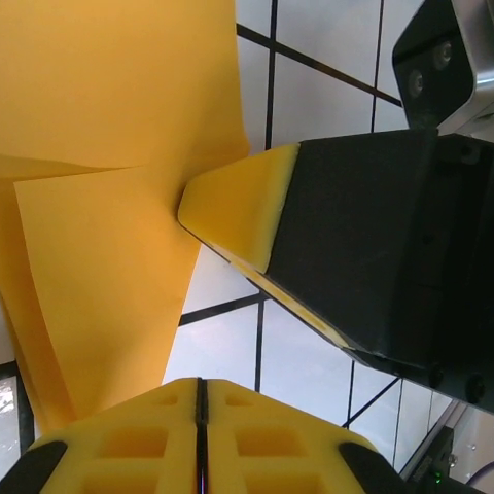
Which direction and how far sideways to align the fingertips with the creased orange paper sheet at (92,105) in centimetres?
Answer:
2.9cm left
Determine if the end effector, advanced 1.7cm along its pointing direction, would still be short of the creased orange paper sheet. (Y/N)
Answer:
Y
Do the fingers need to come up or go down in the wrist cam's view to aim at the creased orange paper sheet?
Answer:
up
